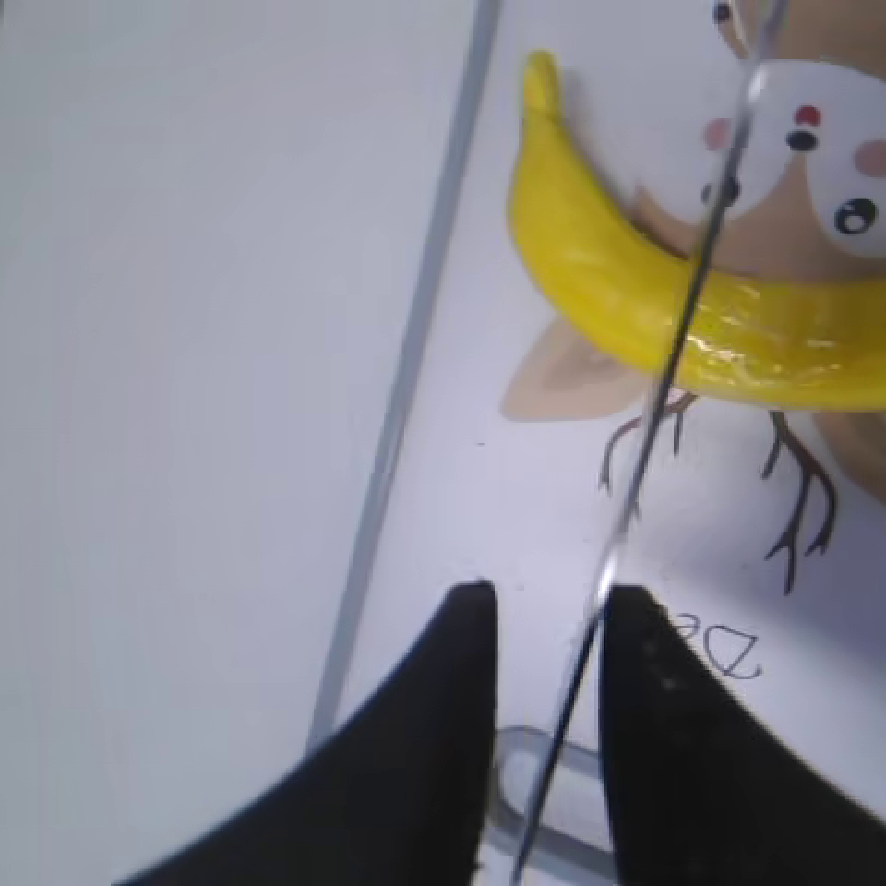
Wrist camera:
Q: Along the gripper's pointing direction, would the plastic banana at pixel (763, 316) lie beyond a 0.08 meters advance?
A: yes
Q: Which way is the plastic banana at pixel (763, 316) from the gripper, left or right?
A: right
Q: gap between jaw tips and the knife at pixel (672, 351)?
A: about 131 millimeters
